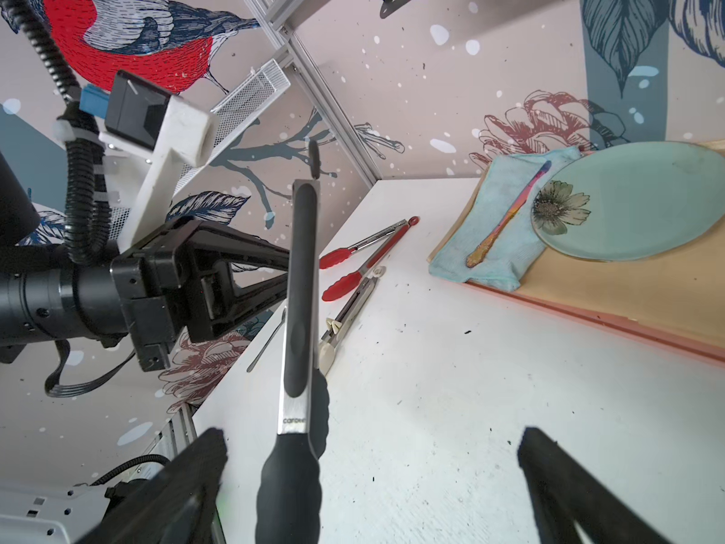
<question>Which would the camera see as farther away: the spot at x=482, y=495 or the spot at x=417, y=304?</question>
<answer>the spot at x=417, y=304</answer>
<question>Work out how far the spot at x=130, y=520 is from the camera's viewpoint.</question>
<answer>65 mm</answer>
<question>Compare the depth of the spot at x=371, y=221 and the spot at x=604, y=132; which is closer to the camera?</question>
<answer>the spot at x=604, y=132</answer>
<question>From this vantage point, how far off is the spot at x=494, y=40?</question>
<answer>462 mm</answer>
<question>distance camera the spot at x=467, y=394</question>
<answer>369 mm</answer>
